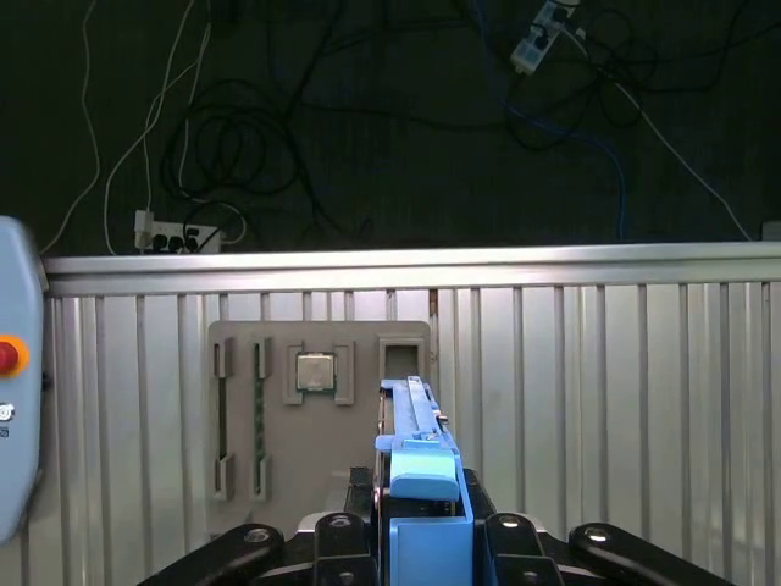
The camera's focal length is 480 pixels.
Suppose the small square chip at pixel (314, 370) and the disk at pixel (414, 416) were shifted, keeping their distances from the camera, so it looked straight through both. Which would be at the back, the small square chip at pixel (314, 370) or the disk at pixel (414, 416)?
the small square chip

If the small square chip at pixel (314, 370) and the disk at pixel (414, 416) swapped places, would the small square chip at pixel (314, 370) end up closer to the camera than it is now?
yes

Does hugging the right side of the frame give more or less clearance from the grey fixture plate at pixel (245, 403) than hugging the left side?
more

